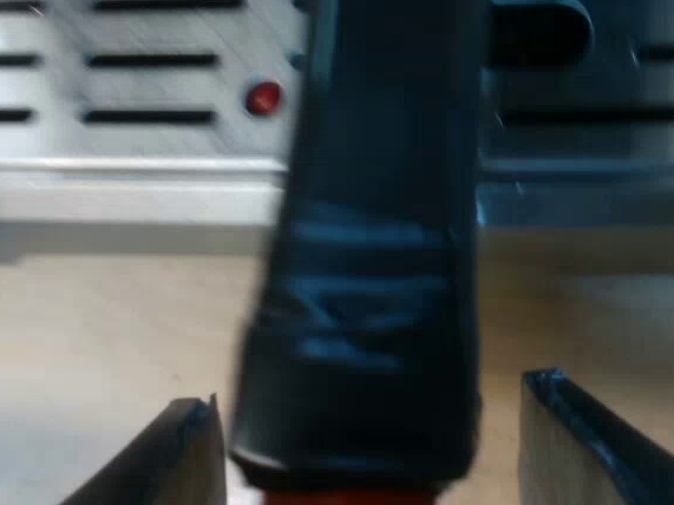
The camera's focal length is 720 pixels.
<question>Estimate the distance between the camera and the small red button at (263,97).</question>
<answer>7.5 inches</answer>
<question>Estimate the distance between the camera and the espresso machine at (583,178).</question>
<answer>7.1 inches</answer>
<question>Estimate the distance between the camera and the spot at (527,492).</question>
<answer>4.8 inches</answer>
